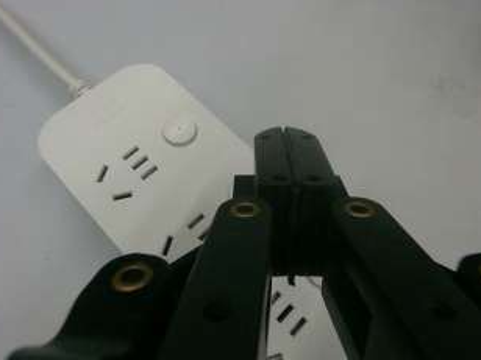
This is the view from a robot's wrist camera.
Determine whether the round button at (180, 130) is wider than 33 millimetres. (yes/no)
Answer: No.
